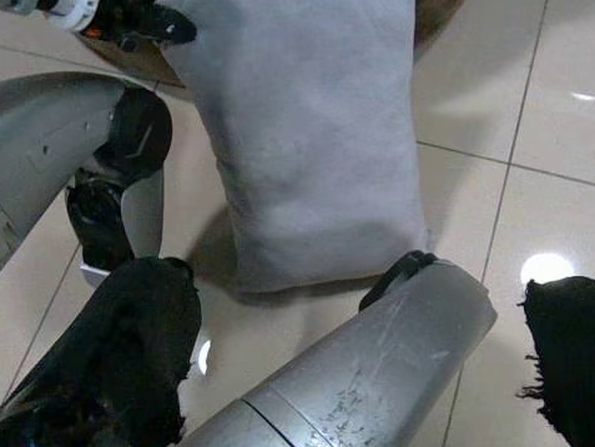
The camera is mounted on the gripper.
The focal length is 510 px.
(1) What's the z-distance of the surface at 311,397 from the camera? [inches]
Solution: 8.4 inches
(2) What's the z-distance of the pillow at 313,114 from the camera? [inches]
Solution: 18.7 inches
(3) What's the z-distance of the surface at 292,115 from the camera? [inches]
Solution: 18.7 inches
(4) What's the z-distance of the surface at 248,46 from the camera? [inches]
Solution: 17.2 inches
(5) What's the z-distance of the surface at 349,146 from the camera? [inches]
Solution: 19.7 inches
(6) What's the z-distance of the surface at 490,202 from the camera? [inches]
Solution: 27.5 inches
